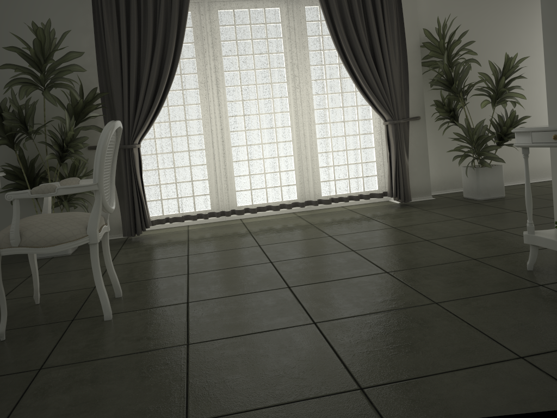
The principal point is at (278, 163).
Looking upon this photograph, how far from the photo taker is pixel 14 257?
14.6ft

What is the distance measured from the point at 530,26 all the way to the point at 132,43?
16.0 feet

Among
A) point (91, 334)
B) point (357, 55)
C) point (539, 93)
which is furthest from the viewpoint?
point (539, 93)

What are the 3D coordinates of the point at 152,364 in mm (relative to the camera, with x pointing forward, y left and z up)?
(1967, 518, -824)

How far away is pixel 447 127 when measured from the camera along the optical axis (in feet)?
18.2

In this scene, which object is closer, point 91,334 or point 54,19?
point 91,334

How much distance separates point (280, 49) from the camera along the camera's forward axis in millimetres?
5192

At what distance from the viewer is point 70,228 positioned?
249cm

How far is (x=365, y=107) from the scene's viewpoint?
5.33 meters

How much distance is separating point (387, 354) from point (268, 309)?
30.6 inches

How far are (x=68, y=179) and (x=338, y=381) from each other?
205cm

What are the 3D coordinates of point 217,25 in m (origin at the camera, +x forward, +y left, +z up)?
(5.08, 0.65, 1.45)

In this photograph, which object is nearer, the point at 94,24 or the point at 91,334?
the point at 91,334

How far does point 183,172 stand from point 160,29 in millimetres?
1460

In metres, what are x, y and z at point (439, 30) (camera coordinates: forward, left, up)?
(5.53, -1.86, 1.53)

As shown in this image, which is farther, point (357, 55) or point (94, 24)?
point (357, 55)

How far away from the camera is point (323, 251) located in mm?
3605

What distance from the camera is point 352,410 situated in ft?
4.97

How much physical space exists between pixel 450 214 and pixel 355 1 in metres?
2.41

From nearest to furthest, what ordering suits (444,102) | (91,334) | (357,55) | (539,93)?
(91,334) < (357,55) < (444,102) < (539,93)

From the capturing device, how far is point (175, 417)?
1569mm

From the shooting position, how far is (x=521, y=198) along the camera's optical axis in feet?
16.6

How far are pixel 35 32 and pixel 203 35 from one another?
1.64 meters
